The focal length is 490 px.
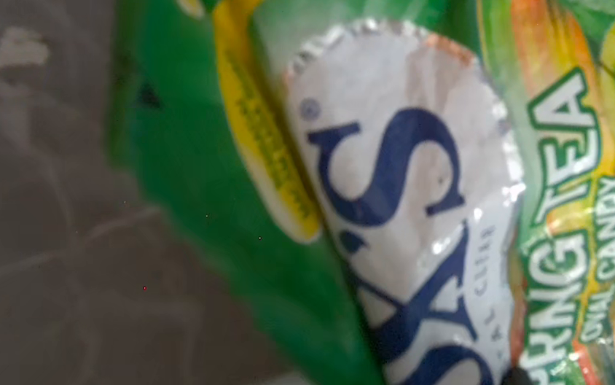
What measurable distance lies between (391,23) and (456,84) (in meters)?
0.013

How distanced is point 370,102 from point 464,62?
0.016 metres

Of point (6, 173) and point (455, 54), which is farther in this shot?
point (6, 173)

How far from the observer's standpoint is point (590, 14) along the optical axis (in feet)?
0.239

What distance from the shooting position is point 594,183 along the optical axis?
0.254ft

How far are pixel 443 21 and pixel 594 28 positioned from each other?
0.098 ft

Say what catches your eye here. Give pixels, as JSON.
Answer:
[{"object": "green candy bag", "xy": [522, 157]}]

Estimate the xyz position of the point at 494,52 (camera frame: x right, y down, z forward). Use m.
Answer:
(0.029, -0.020, 0.070)

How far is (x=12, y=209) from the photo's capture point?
3.74 inches

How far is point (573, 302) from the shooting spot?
0.084 metres

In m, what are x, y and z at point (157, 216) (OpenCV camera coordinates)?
(-0.025, 0.003, 0.100)

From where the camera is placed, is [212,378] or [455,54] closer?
[455,54]

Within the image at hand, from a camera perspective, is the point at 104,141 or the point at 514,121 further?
the point at 104,141

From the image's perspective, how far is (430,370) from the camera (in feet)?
0.245

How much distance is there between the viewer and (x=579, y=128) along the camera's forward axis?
0.075 m

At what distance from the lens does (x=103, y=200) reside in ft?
0.318

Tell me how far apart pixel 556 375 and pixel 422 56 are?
0.063 m

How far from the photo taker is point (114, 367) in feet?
0.350
